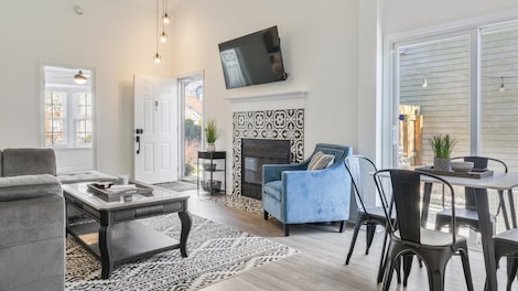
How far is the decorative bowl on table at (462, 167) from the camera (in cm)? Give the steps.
Opposite edges: (451, 165), (473, 166)
Physical size ~ 15.6 cm
Apparent size = sqrt((473 - 451)**2 + (166 - 165)**2) = 22 px
Focal length ~ 350 px
Depth = focal length * physical size / apparent size = 350 * 15.6 / 22 = 248.2 cm
